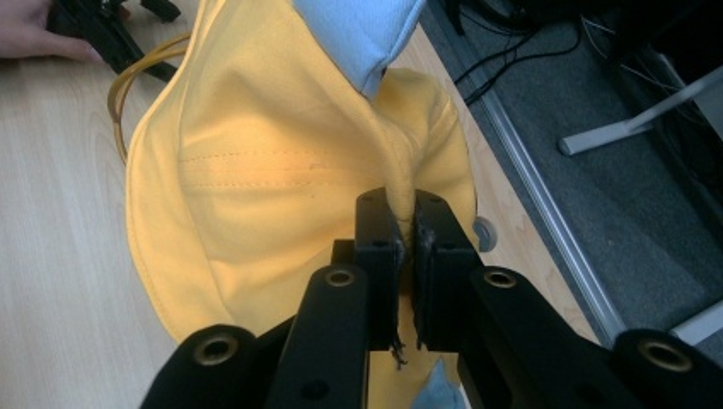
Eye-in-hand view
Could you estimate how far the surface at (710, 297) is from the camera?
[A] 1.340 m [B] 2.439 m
A
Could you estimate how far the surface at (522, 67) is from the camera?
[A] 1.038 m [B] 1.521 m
B
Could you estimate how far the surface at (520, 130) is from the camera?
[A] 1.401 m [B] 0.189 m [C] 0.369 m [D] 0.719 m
A
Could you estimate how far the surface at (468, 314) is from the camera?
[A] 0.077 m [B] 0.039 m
A
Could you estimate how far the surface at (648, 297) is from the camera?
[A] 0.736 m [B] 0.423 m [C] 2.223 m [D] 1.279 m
D
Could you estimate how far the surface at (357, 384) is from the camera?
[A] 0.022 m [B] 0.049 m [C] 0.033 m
B
